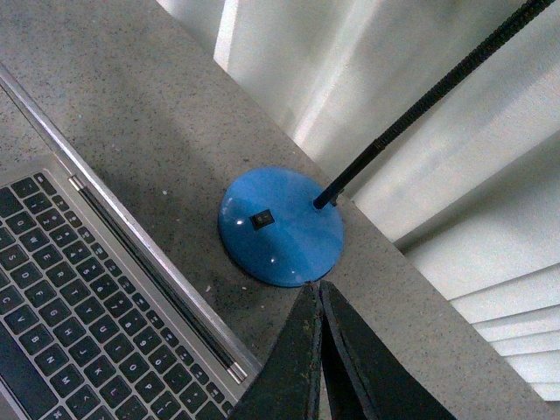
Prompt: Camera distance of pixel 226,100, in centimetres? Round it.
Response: The camera is 45 cm from pixel 226,100.

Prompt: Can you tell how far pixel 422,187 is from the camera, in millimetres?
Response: 353 mm.

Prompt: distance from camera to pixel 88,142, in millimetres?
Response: Around 352 mm.

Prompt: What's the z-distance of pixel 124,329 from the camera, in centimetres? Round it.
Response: Roughly 27 cm.

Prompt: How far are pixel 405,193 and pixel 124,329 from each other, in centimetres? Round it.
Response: Close to 30 cm.

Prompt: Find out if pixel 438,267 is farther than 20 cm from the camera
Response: yes

